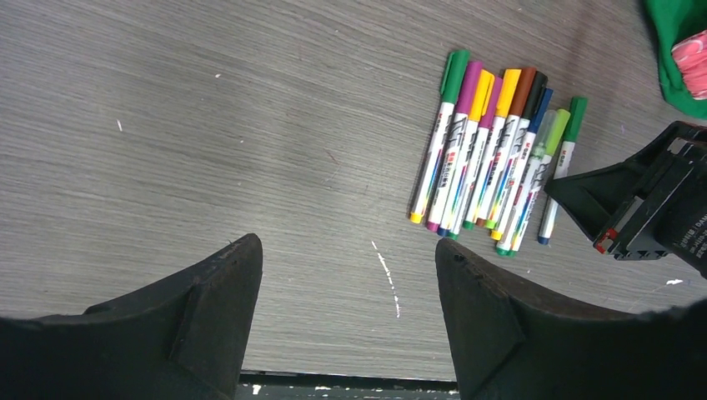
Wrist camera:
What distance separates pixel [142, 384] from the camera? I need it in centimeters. About 6.6 centimeters
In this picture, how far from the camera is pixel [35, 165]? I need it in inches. About 8.6 inches
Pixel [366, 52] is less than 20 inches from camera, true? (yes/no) Yes
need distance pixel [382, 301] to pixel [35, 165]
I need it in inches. About 10.4 inches
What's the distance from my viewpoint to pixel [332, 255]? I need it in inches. About 11.5 inches
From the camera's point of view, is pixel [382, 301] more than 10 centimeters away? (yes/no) Yes
